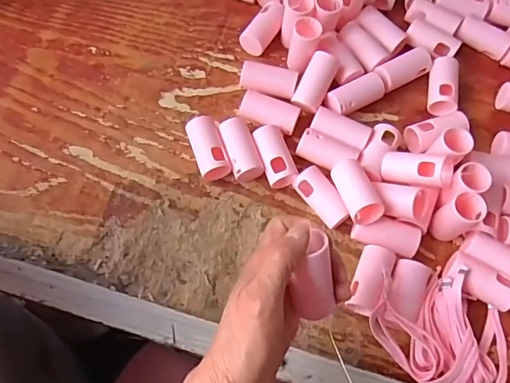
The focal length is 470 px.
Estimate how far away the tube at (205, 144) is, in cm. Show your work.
Edges: (196, 116), (219, 179)
Actual size ≈ 6.9 cm
Apparent size = sqrt((219 - 196)^2 + (179 - 116)^2) = 67 px
Distance = focal length * actual size / apparent size = 470 * 6.9 / 67 = 48.4 cm
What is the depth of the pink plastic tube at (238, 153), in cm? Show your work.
Edges: (229, 118), (252, 179)
Actual size ≈ 6.7 cm
Apparent size = sqrt((252 - 229)^2 + (179 - 118)^2) = 65 px
Distance = focal length * actual size / apparent size = 470 * 6.7 / 65 = 48.4 cm
